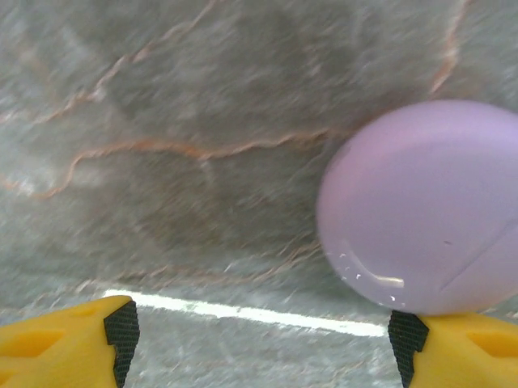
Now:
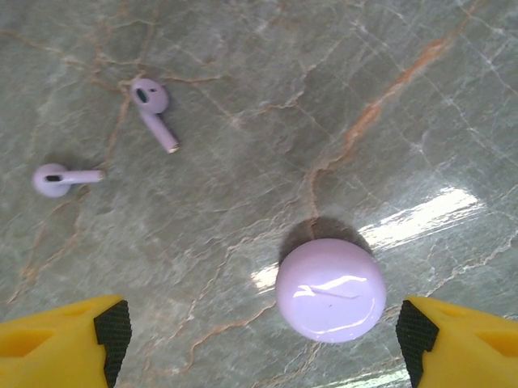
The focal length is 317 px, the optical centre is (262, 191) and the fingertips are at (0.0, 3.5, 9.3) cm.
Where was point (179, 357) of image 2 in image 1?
[43, 166]
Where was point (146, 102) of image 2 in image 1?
out of view
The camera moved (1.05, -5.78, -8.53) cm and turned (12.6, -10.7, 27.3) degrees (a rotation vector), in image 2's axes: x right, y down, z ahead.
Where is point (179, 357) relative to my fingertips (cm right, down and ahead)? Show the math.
In image 1: (43, 166)
Lens distortion: small
Without the rotation = (43, 166) rotated by (-12.6, 10.7, -27.3) degrees = (141, 317)
Shift in y = 317 - 357 = -40 px
Pixels from centre = 317 - 191 = 126 px
Depth = (focal length * move down - pixels from centre * move ahead) / shift = (317 * (-5.78) - 126 * (-8.53)) / (-40) = (-1832.26 - (-1074.78)) / (-40) = -757.48 / (-40) = 18.9 cm
Right of the camera: about -5.0 cm
Down from the camera: about 10.0 cm
From the fingertips = (right, down, depth) - fingertips = (-5.0, 10.0, 18.9) - (0.0, 3.5, 9.3) = (-5.0, 6.5, 9.6) cm
Would closing now pinch that exact spot? no
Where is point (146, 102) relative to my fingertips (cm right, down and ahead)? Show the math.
In image 1: out of view, so can't triangulate
Estimated depth: about 13.0 cm
Right of the camera = (x - centre x) * depth / focal length = (146 - 262) * 13.0 / 317 = -4.8 cm
Down from the camera = (y - centre y) * depth / focal length = (102 - 191) * 13.0 / 317 = -3.6 cm
From the fingertips = (right, down, depth) - fingertips = (-4.8, -3.6, 13.0) - (0.0, 3.5, 9.3) = (-4.8, -7.1, 3.7) cm
Would closing now pinch that exact spot? no
